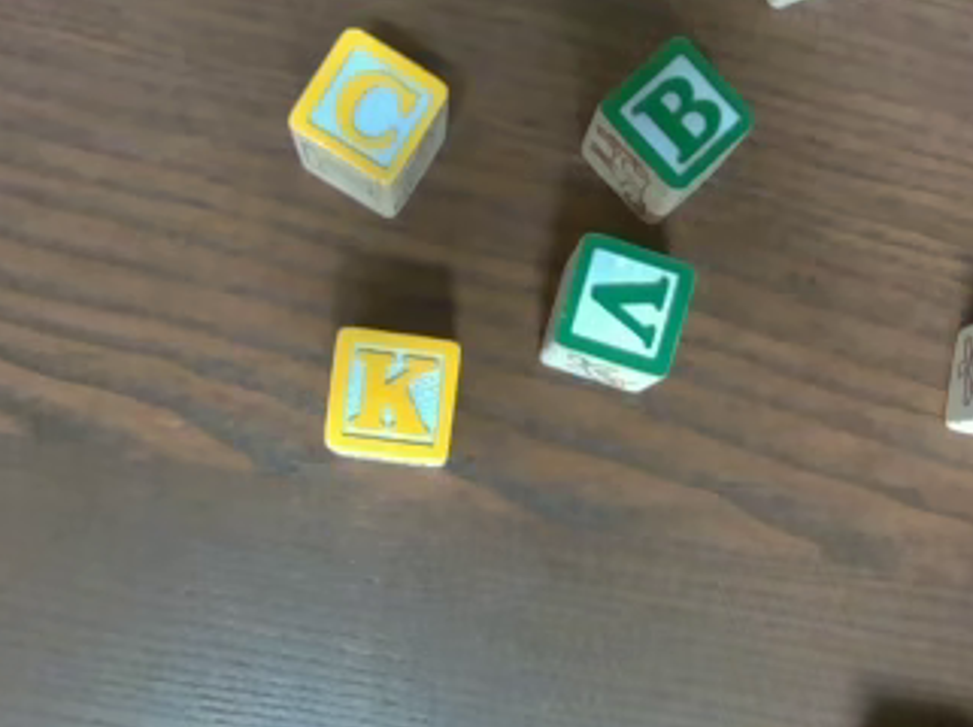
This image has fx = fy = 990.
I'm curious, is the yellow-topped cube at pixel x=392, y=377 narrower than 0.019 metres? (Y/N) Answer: N.
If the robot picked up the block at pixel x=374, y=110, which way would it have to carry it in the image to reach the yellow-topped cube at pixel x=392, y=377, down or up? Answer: down
